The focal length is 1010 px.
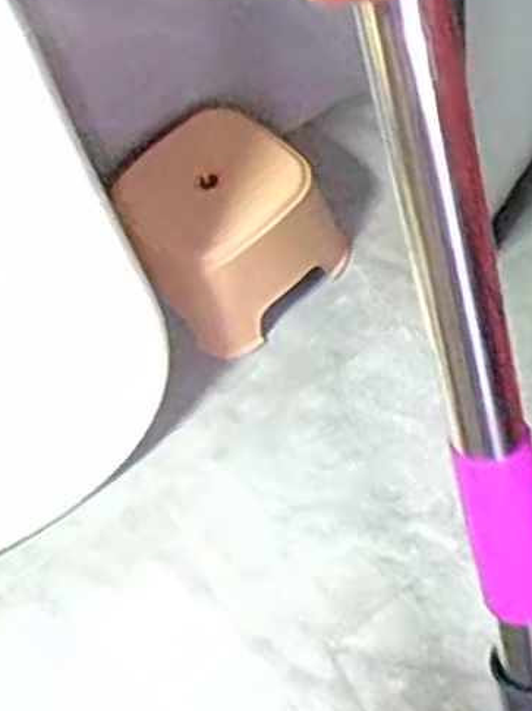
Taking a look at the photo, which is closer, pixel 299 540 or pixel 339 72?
pixel 299 540

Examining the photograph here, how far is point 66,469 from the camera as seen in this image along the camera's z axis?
1.389m

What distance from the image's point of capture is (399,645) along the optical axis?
1210 mm

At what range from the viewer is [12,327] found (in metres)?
1.368

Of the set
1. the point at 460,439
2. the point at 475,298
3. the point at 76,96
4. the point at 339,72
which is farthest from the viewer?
the point at 339,72

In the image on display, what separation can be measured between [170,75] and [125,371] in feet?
1.376

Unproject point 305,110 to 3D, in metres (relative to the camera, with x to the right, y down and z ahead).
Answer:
(0.064, -0.399, 1.617)

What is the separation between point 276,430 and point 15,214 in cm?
44.6

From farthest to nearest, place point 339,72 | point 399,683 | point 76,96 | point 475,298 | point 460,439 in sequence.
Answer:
1. point 339,72
2. point 76,96
3. point 399,683
4. point 460,439
5. point 475,298

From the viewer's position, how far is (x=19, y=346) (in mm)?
1378

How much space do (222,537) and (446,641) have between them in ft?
1.004

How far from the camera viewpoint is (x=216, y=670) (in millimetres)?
1216

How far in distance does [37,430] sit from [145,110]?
0.470 meters

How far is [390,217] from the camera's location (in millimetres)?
1477

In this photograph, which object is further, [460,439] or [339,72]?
[339,72]

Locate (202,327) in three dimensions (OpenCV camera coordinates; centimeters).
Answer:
(-8.8, -4.1, 142.2)

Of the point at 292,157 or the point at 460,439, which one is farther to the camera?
the point at 292,157

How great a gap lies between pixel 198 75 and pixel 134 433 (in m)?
0.518

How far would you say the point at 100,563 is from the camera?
1.288m

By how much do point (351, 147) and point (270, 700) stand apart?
0.783 metres

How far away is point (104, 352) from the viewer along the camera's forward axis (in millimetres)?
1391

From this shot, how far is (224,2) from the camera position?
1.388 m

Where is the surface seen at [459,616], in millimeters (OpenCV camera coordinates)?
(230, 308, 1212)
